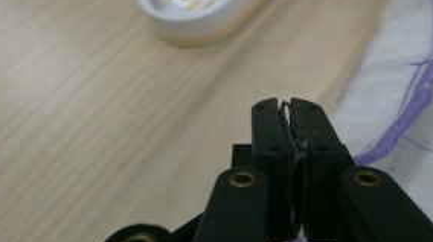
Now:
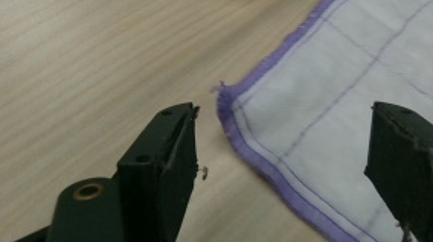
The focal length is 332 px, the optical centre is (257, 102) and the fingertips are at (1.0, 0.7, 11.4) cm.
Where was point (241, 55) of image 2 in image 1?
[211, 118]
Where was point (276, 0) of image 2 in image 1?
[237, 50]
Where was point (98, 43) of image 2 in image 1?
[76, 134]
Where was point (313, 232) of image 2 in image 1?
out of view
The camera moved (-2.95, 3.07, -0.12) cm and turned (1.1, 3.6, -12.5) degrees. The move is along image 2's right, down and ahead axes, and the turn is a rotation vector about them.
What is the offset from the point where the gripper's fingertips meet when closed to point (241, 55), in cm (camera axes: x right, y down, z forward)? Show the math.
Match in image 1: (211, 118)
Lens distortion: small
With the camera's turn undone = (211, 118) rotated by (-1.1, -3.6, 12.5) degrees = (187, 112)
Disparity in y = 112 - 55 = 57 px
Pixels from centre = 112 - 102 = 10 px
Depth = (focal length · move down - pixels from centre · move ahead) / disparity = (332 · 3.07 - 10 · (-0.12)) / 57 = (1019.24 - (-1.2)) / 57 = 1020.44 / 57 = 17.9 cm
Right of the camera = (x - centre x) · depth / focal length = (241 - 257) · 17.9 / 332 = -0.9 cm
Down from the camera = (y - centre y) · depth / focal length = (55 - 102) · 17.9 / 332 = -2.5 cm
From the fingertips = (right, down, depth) - fingertips = (-0.9, -2.5, 17.9) - (1.0, 0.7, 11.4) = (-1.9, -3.2, 6.5) cm
Is that point where the fingertips would close? no
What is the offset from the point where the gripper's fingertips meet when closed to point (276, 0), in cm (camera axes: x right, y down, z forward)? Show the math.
Match in image 1: (237, 50)
Lens distortion: small
With the camera's turn undone = (237, 50) rotated by (-1.1, -3.6, 12.5) degrees = (227, 51)
Disparity in y = 51 - 0 = 51 px
Pixels from centre = 51 - 102 = -51 px
Depth = (focal length · move down - pixels from centre · move ahead) / disparity = (332 · 3.07 - (-51) · (-0.12)) / 51 = (1019.24 - 6.12) / 51 = 1013.12 / 51 = 19.9 cm
Right of the camera = (x - centre x) · depth / focal length = (276 - 257) · 19.9 / 332 = 1.1 cm
Down from the camera = (y - centre y) · depth / focal length = (0 - 102) · 19.9 / 332 = -6.1 cm
From the fingertips = (right, down, depth) - fingertips = (1.1, -6.1, 19.9) - (1.0, 0.7, 11.4) = (0.1, -6.8, 8.5) cm
Is that point where the fingertips would close? no
